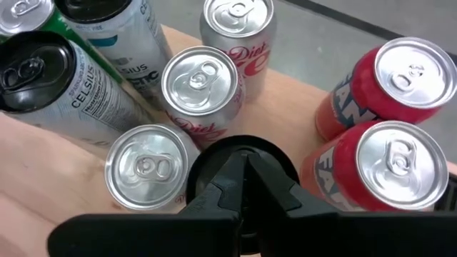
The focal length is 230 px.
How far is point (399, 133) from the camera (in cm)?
14.7
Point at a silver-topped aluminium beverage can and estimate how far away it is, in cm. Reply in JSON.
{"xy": [237, 21], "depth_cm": 17.7}
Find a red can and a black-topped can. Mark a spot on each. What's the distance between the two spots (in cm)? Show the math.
Red can: at (376, 170), depth ≈ 14.1 cm
Black-topped can: at (62, 96), depth ≈ 12.7 cm
Difference across the image ≈ 18.8 cm
Depth difference = 14.1 − 12.7 = 1.4 cm
Straight-line distance = √(difference across the image² + depth difference²) = √(18.8² + 1.4²) = 18.9 cm
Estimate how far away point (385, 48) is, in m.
0.164
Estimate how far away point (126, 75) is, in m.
0.198
